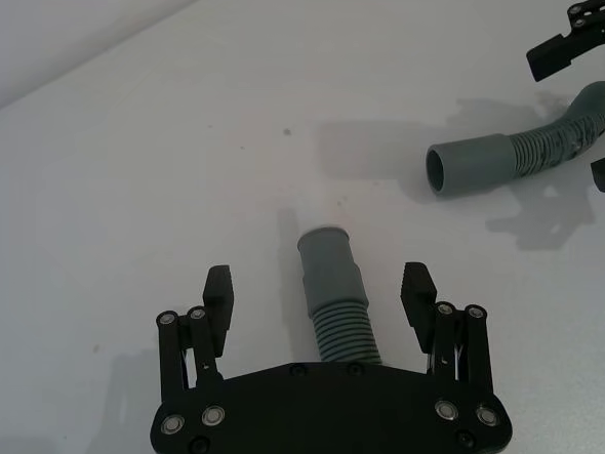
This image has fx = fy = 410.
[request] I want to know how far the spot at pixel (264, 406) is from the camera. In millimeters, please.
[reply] The spot at pixel (264, 406) sits about 97 millimetres away.
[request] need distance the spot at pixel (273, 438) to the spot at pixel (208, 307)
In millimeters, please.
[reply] Around 63 millimetres.
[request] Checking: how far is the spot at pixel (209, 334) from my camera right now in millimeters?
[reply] Estimated at 132 millimetres.
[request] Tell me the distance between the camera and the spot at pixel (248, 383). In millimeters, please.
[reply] Roughly 103 millimetres from the viewpoint.
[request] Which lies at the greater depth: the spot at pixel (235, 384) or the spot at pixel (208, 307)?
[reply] The spot at pixel (208, 307) is more distant.
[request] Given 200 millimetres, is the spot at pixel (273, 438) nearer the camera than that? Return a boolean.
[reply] true
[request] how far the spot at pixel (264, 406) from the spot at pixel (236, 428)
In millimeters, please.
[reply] Around 8 millimetres.
